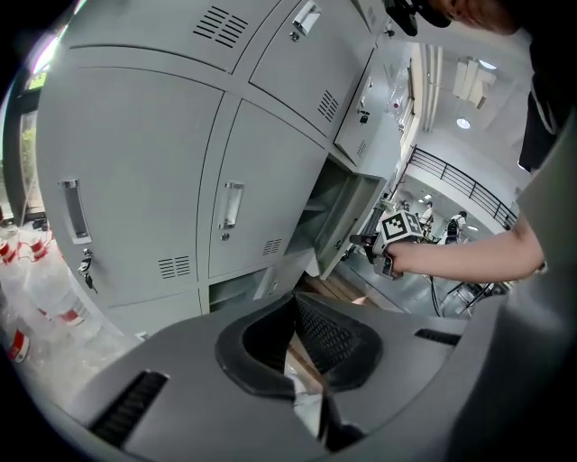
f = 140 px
1. Checking: how far is pixel (164, 205) from my camera right now?
18 cm
2. Is pixel (289, 172) less than 20 cm out from the lens? (Y/N)
N
3. Between pixel (309, 109) and pixel (245, 235), how much farther out is the latter?
10 cm
4. Relative to the camera, is pixel (210, 153) farther off than pixel (270, 166)? (Y/N)
N
5. Please report the distance between the lens and pixel (201, 228).
25 cm
